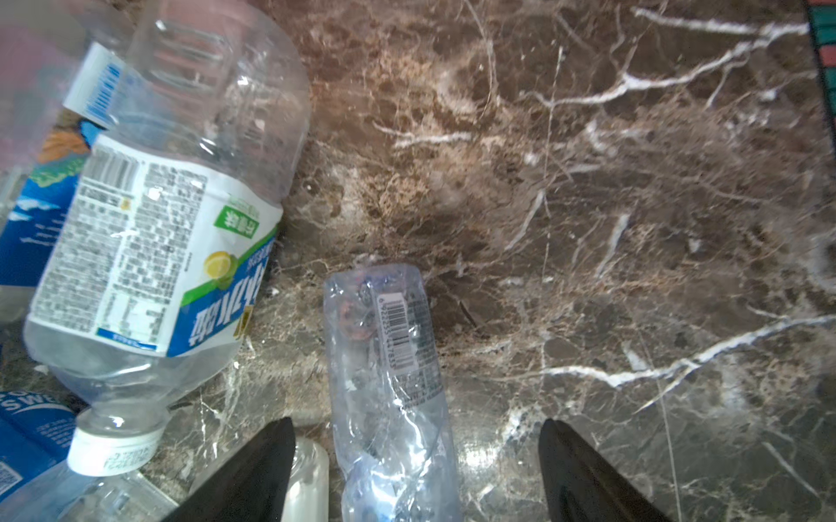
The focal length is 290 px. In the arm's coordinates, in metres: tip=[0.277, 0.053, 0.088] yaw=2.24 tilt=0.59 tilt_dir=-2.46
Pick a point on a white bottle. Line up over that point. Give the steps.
White bottle: pixel (143, 301)
Going straight down, the gripper lands at: (412, 379)
Offset right in the image ≈ -0.101 m
Offset up in the image ≈ 0.042 m
Image right, in the arm's axes = (cos(yaw), sin(yaw)) = (cos(2.24), sin(2.24)) = (-0.620, 0.784)
Image up, in the arm's axes = (-sin(yaw), cos(yaw)) = (-0.784, -0.620)
Move = offset right · image right + offset up · image up = -0.101 · (-0.620, 0.784) + 0.042 · (-0.784, -0.620) = (0.030, -0.105) m
New position = tip + move = (0.277, 0.053) + (0.030, -0.105) = (0.307, -0.052) m
Length of the move = √(0.030² + (-0.105)²) = 0.109 m
Lined up to begin with (within 0.02 m)? 0.109 ≥ 0.02, so no
